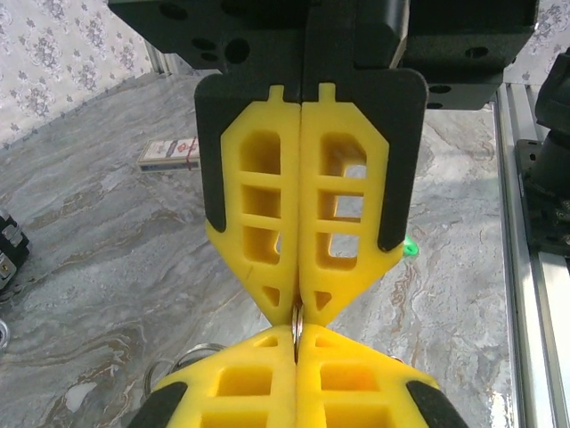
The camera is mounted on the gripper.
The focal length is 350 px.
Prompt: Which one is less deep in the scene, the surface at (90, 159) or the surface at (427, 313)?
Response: The surface at (427, 313)

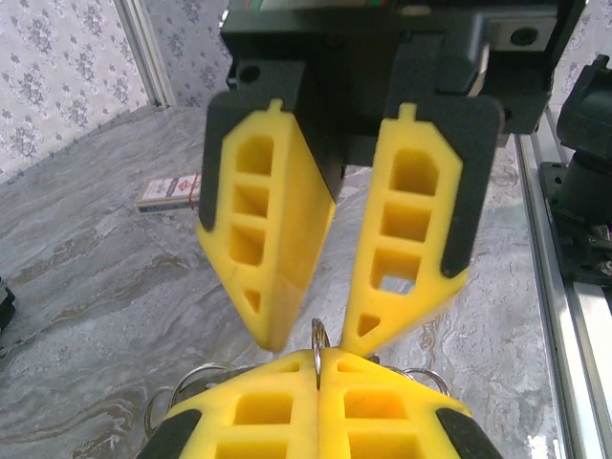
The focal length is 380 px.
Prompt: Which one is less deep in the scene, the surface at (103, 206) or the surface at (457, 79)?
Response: The surface at (457, 79)

